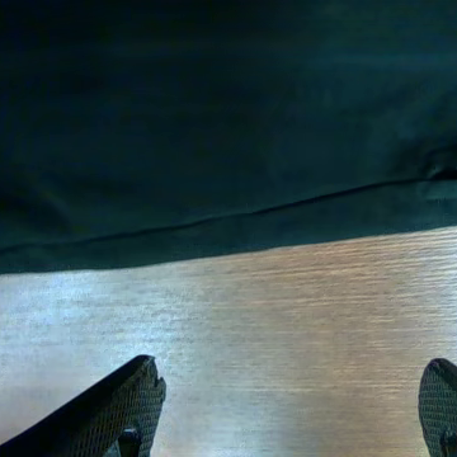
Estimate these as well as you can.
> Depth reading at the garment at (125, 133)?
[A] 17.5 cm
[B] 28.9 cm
A
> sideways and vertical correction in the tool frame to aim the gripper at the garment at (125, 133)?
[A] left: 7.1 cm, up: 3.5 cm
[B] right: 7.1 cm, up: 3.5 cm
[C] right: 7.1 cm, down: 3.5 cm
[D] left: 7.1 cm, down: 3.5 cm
A
